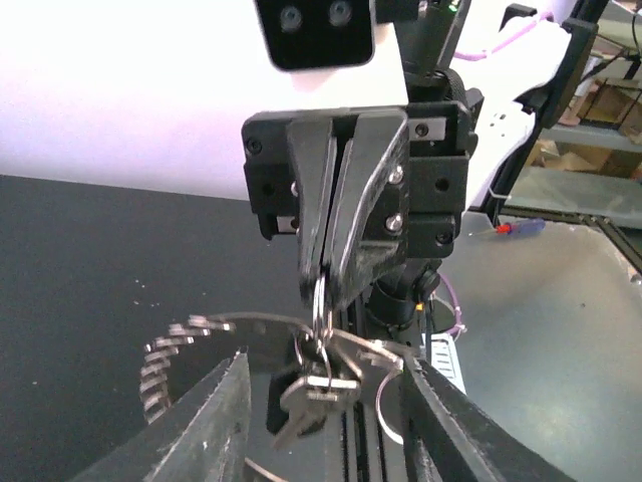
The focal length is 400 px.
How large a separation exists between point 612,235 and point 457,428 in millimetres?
940

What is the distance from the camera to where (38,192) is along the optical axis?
66.1cm

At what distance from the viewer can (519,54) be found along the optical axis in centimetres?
37.2

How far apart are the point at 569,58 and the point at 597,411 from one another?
16.42 inches

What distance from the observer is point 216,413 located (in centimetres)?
6.8

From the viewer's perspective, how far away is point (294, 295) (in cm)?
56.3

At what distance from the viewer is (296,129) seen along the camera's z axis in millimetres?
155

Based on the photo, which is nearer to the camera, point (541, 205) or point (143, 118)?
point (143, 118)

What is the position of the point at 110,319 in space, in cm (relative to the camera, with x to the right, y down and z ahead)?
(-26.5, 9.5, 49.0)

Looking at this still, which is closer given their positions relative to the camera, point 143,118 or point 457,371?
point 457,371

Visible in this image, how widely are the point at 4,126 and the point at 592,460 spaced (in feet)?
3.31

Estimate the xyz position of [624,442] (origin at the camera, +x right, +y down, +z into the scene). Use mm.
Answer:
(353, 232, 457)

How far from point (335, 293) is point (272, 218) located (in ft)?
0.32

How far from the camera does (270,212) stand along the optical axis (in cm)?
19.6

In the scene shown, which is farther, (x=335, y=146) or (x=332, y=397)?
(x=335, y=146)

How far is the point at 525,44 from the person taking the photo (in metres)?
0.38

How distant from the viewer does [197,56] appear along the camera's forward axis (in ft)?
2.04
